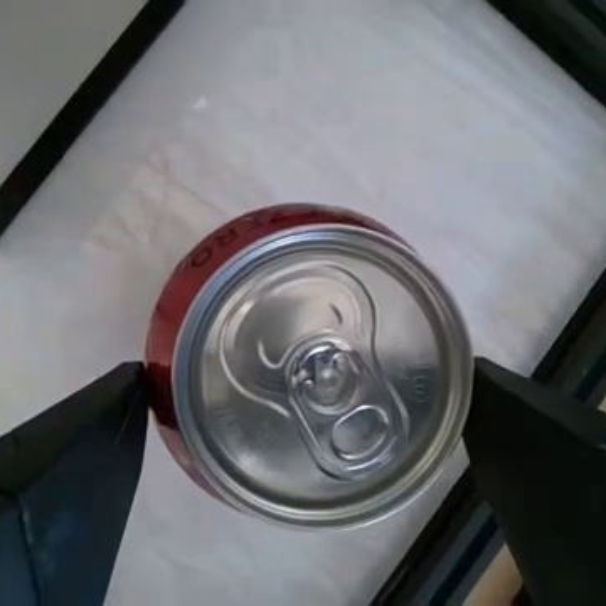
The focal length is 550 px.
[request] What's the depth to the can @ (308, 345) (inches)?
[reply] around 3.8 inches
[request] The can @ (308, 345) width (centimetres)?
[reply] around 6.0 centimetres
